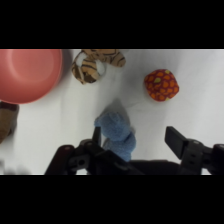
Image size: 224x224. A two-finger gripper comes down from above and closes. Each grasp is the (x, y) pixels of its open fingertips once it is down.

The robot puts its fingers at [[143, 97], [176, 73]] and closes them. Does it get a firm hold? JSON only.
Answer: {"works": true}

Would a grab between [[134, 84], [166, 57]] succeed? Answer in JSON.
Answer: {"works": false, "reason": "slips"}

